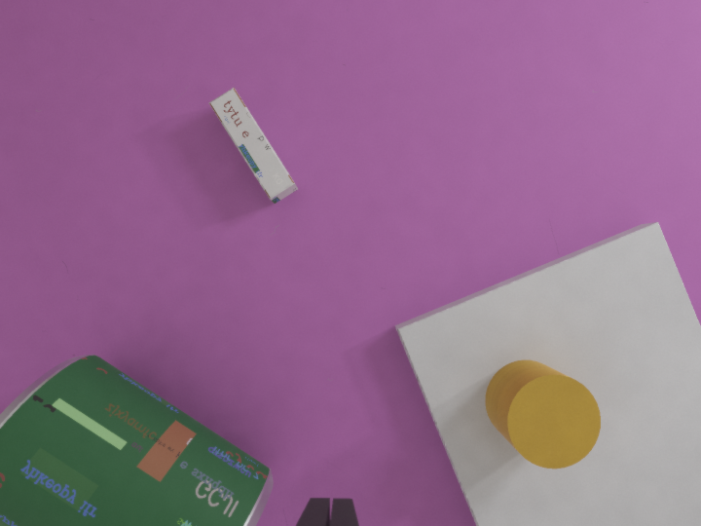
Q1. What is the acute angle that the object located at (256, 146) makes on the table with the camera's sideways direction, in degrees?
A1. Around 58 degrees

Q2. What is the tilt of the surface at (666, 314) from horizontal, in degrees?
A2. Around 0 degrees

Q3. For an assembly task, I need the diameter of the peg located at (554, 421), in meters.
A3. Around 0.042 m

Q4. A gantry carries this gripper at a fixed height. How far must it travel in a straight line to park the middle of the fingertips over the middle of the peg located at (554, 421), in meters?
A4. Around 0.097 m

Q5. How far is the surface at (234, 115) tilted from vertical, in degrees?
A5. Around 90 degrees

